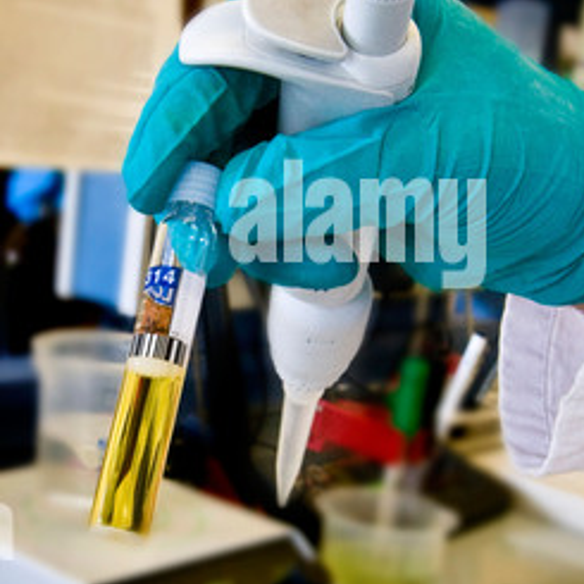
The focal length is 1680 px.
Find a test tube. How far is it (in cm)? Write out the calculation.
Location: (158, 356)
Edges: (120, 527), (201, 165)
Apparent span = sqrt((201 - 120)^2 + (527 - 165)^2) = 371 px
True span: about 11.0 cm
Distance = focal length * true span / apparent span = 1680 * 11.0 / 371 = 49.8 cm
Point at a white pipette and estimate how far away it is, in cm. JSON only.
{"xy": [313, 94], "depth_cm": 50.4}
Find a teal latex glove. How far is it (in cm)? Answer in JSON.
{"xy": [435, 139], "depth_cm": 52.3}
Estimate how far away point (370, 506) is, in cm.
116.5
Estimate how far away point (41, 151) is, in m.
1.000
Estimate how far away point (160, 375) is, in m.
0.493
